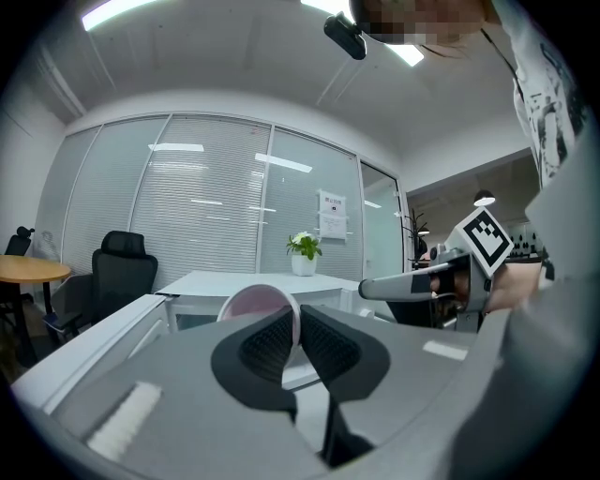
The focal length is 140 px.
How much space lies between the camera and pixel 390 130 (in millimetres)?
2191

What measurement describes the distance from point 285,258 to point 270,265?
0.459 ft

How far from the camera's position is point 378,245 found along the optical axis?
1739 millimetres

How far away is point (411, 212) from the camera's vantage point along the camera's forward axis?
6.628 feet

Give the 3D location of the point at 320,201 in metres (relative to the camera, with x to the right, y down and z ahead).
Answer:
(0.227, -0.361, 1.358)

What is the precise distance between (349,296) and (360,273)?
134.1 cm

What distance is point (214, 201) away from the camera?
1.003 m

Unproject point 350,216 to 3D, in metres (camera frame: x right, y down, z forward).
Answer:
(0.582, -0.237, 1.488)

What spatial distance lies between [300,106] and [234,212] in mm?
1644

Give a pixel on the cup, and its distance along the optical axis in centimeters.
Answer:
[252, 303], 11.9 centimeters

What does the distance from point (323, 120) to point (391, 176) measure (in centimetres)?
141.4

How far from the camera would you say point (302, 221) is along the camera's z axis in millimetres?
1262

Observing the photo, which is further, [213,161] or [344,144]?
[344,144]

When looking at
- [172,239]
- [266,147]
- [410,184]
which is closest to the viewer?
[172,239]

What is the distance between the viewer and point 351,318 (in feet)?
0.261

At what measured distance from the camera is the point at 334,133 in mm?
1579

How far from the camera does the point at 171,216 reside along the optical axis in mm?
862
